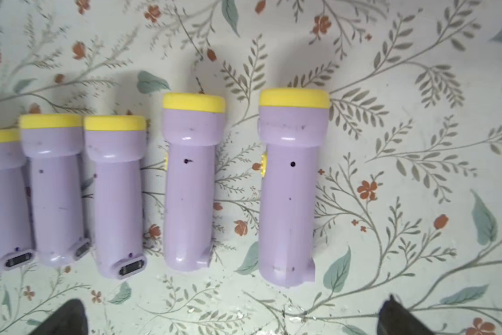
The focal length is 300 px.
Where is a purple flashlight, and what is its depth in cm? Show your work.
Pixel: (294, 108)
Edge pixels: (286, 286), (295, 88)
Span in the image = sqrt((295 - 286)**2 + (286 - 88)**2) = 198 px
Actual span ~ 11.8 cm
Distance from the camera = focal length * actual span / span in the image = 300 * 11.8 / 198 = 17.9 cm
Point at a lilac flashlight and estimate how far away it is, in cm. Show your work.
Pixel: (113, 134)
Edge pixels: (115, 115), (115, 277)
Span in the image = 277 - 115 = 162 px
Actual span ~ 11.6 cm
Distance from the camera = focal length * actual span / span in the image = 300 * 11.6 / 162 = 21.5 cm
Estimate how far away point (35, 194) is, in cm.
24.8
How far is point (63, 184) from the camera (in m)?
0.251
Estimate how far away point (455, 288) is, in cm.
19.5
